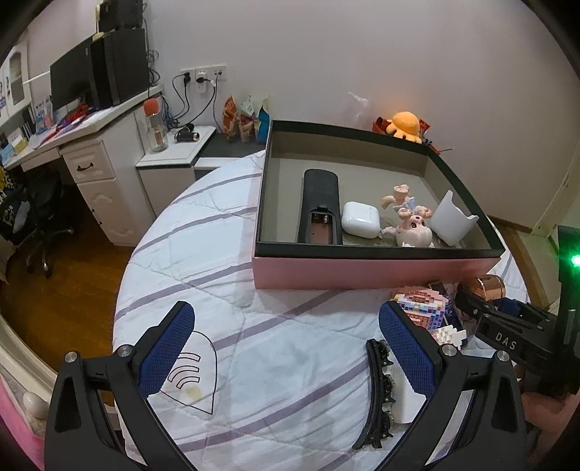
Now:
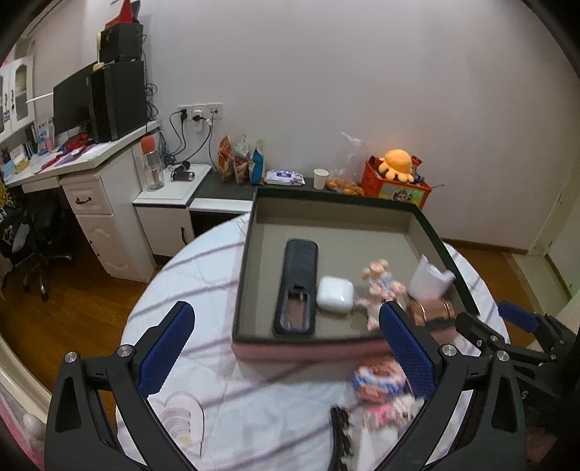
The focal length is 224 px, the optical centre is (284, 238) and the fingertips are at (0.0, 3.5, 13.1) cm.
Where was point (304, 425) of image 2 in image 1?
[339, 364]
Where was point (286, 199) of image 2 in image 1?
[303, 134]
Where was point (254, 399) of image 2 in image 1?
[278, 334]
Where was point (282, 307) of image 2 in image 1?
[306, 229]
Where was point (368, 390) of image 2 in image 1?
[409, 317]
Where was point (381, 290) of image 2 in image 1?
[409, 212]
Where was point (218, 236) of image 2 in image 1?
[230, 170]
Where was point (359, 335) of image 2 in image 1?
[394, 248]
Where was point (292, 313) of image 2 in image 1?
[316, 236]
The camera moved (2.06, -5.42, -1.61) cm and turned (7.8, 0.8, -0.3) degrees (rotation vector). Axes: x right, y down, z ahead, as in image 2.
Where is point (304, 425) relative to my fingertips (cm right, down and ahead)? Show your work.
Match in image 1: (339, 364)
Lens distortion: significant, but it mostly cancels in the depth
With the camera's turn undone = (339, 364) rotated by (-7.8, -0.8, 0.3) degrees = (340, 408)
Disparity in x = 340 - 304 = 36 px
Pixels from centre = 340 - 284 = 56 px
Depth = (focal length * move right - pixels from centre * move ahead) / disparity = (224 * 2.06 - 56 * (-1.61)) / 36 = (461.44 - (-90.16)) / 36 = 551.6 / 36 = 15.3 cm
Right of the camera ~ 1.9 cm
Down from the camera ~ 17.4 cm
From the fingertips = (right, down, depth) - fingertips = (1.9, 17.4, 15.3) - (0.0, 3.5, 13.1) = (1.9, 13.9, 2.2) cm
Between the fingers? no
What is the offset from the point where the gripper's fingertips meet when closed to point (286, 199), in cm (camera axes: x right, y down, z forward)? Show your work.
Match in image 1: (303, 134)
Lens distortion: too large to triangulate
Depth by eye ~ 34.6 cm
Right of the camera = (x - centre x) * depth / focal length = (286 - 284) * 34.6 / 224 = 0.3 cm
Down from the camera = (y - centre y) * depth / focal length = (199 - 238) * 34.6 / 224 = -6.0 cm
From the fingertips = (right, down, depth) - fingertips = (0.3, -6.0, 34.6) - (0.0, 3.5, 13.1) = (0.3, -9.5, 21.5) cm
Between the fingers? no
